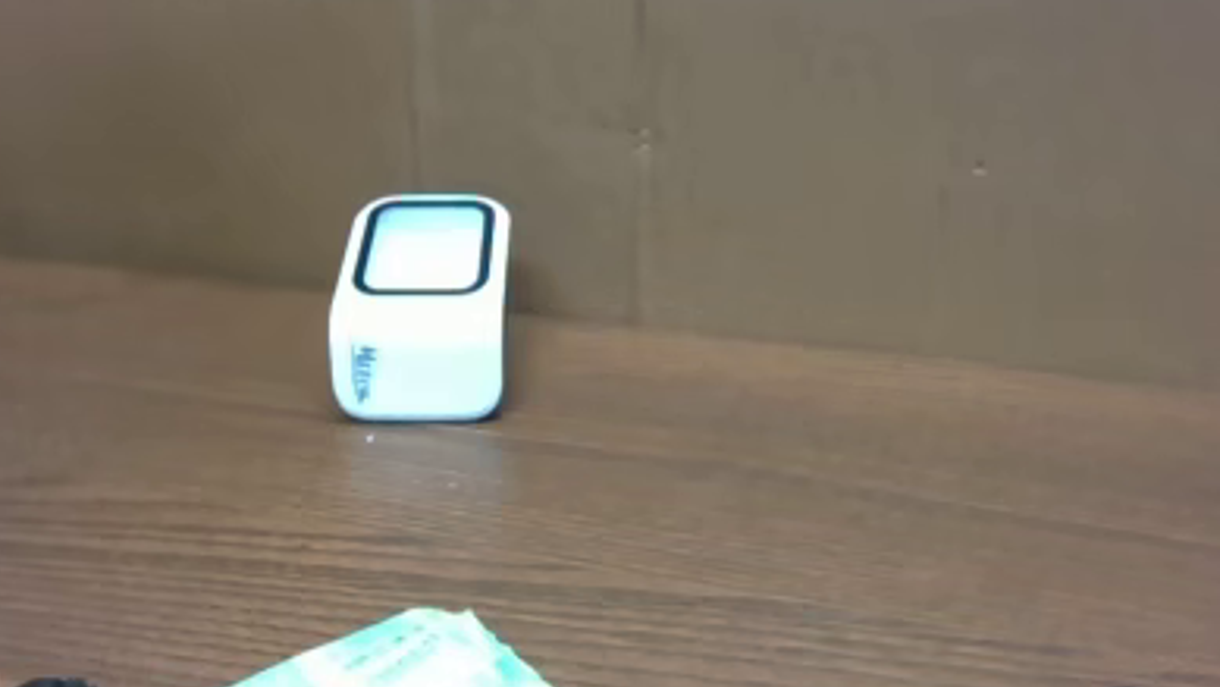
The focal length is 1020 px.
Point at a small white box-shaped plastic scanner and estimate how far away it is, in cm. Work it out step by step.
Position in the image: (418, 305)
Edges: (334, 307), (503, 307)
Size in pixels = 503 - 334 = 169 px
True size ≈ 8.7 cm
Depth = focal length × true size / size in pixels = 1020 × 8.7 / 169 = 52.5 cm
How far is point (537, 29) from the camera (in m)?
0.603
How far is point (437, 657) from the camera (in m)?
0.220
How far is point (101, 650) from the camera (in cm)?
37.6
